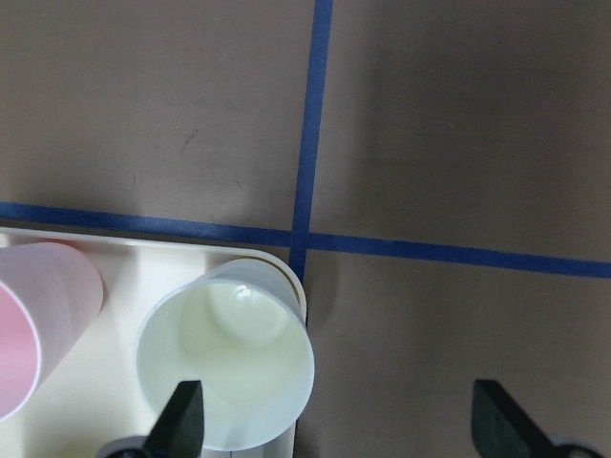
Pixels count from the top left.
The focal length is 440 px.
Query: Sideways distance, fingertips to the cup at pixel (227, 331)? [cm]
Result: 6.3cm to the left.
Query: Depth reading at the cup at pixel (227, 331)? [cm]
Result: 27.2cm.
